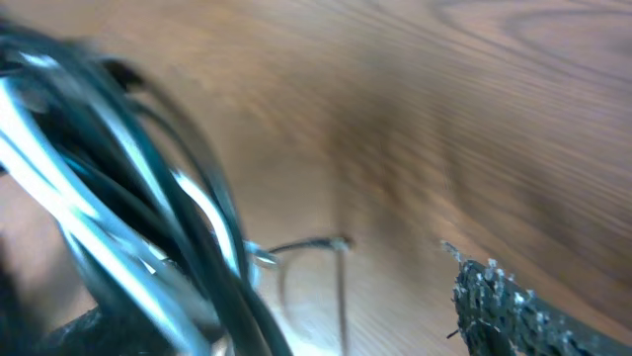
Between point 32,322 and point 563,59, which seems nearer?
point 563,59

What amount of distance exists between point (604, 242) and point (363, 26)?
0.345 metres

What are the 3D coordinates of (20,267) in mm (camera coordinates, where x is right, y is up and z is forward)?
(-414, -129, 448)

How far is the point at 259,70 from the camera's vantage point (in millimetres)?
457

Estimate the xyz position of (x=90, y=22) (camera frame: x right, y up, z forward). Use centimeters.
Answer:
(-53.7, 37.1, 76.5)

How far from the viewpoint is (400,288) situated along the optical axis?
26.5cm

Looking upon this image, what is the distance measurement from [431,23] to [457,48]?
0.056m

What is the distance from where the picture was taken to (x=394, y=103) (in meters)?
0.350

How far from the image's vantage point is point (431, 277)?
0.854 feet

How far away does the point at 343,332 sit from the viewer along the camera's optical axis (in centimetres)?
26.5

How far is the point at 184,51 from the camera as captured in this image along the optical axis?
1.813ft

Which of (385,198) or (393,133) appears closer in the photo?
(385,198)

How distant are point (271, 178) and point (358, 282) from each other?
0.151m

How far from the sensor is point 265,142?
0.391 m

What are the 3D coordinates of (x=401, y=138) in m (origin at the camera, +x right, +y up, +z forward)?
(0.090, 0.038, 0.327)

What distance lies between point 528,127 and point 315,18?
32.2 cm

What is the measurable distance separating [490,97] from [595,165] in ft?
0.344

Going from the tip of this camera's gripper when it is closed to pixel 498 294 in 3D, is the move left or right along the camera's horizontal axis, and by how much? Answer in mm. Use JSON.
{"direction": "right", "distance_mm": 45}

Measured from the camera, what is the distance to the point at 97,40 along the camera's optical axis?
0.706 meters

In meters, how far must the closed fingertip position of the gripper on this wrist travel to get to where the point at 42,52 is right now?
0.112

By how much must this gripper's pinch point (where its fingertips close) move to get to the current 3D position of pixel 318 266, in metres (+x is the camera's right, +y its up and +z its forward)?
(0.005, -0.049, 0.203)

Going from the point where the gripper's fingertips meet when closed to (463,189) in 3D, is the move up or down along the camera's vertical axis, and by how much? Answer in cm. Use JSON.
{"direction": "up", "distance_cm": 2.3}

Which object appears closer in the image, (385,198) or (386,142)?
(385,198)

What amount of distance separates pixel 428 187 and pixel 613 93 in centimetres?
17.5

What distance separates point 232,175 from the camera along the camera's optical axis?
1.265 ft

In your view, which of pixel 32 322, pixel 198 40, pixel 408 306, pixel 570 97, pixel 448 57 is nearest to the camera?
pixel 408 306

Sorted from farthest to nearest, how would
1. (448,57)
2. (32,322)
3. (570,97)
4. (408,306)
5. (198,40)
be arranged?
1. (198,40)
2. (32,322)
3. (448,57)
4. (570,97)
5. (408,306)
